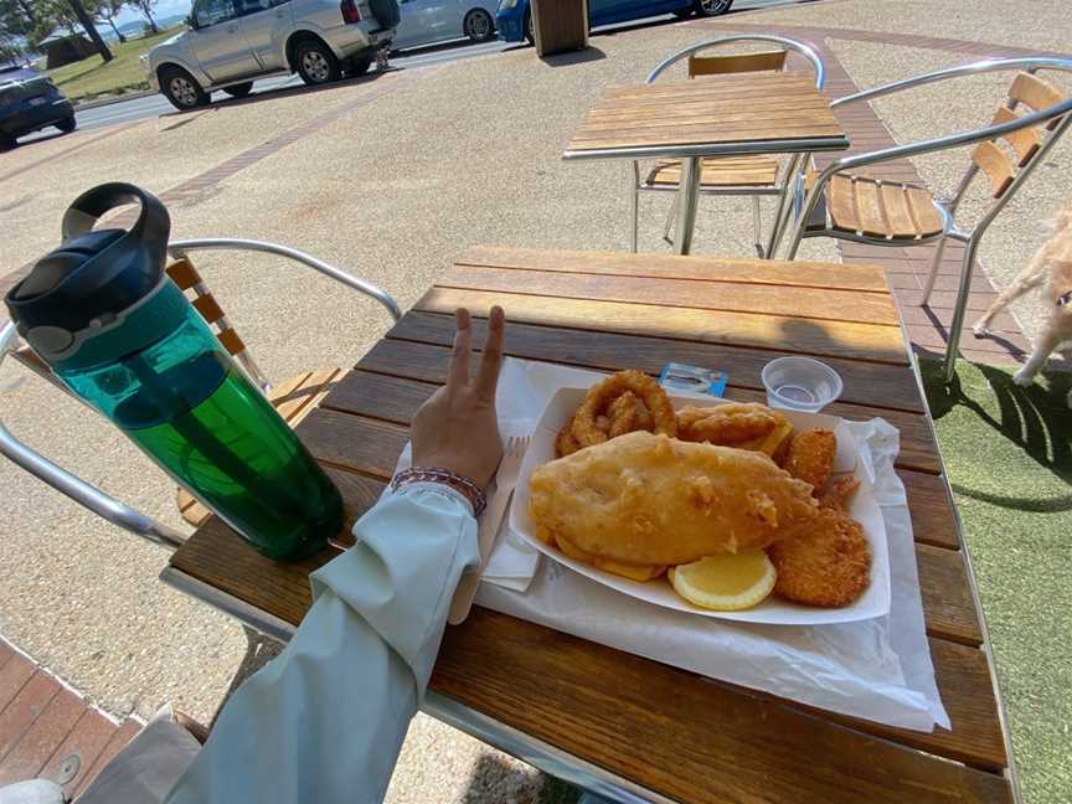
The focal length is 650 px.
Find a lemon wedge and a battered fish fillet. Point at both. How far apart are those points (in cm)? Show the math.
Lemon wedge: at (726, 581), depth ≈ 38.5 cm
Battered fish fillet: at (665, 499), depth ≈ 39.0 cm
Difference in the image plane ≈ 6.0 cm
Depth difference = 39.0 - 38.5 = 0.5 cm
Distance = √(difference in the image plane² + depth difference²) = √(6.0² + 0.5²) = 6.0 cm
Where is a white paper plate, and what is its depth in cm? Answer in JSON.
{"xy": [659, 586], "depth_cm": 39.5}
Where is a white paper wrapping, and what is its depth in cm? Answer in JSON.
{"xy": [723, 645], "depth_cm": 37.1}
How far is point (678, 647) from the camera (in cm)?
38.0
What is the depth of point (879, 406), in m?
0.54
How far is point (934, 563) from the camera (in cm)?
42.7
